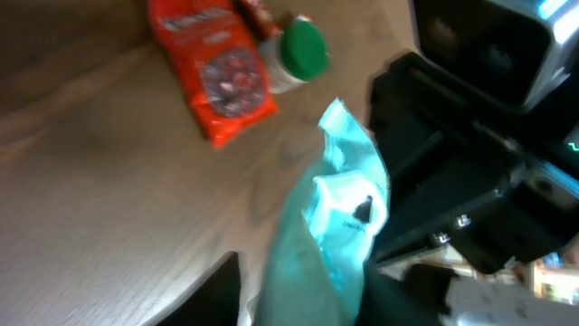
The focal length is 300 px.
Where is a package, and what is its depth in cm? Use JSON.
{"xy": [204, 37], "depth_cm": 30.2}
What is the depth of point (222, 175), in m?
0.34
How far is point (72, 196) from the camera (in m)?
0.24
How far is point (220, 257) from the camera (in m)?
0.33
